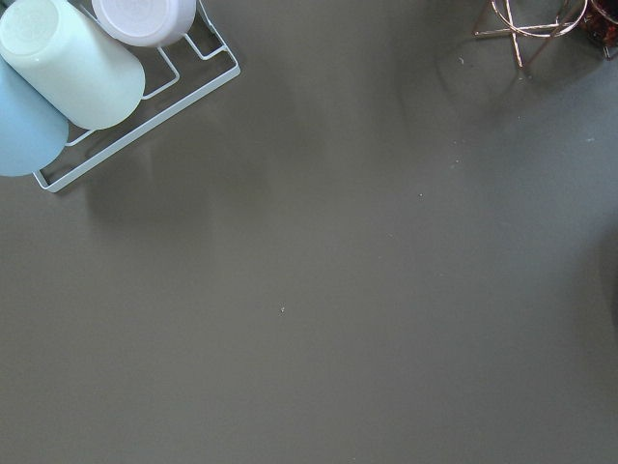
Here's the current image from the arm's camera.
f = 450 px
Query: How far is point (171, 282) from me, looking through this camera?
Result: 0.428 m
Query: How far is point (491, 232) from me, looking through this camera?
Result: 0.425 m
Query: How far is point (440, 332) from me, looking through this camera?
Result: 0.412 m
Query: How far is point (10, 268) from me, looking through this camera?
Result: 0.435 m
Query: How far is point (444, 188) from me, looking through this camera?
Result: 0.433 m
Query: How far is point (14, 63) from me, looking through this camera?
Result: 0.296 m
